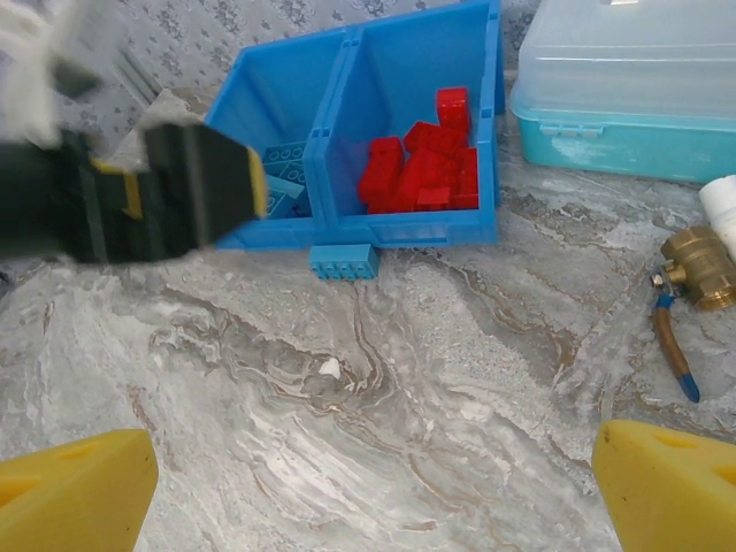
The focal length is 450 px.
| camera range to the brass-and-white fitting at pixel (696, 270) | 32.5 centimetres |
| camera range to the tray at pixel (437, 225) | 38.6 centimetres |
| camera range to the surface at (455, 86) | 50.6 centimetres |
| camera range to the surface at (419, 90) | 51.9 centimetres |
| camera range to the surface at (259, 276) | 49.2 centimetres |
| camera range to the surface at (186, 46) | 71.5 centimetres |
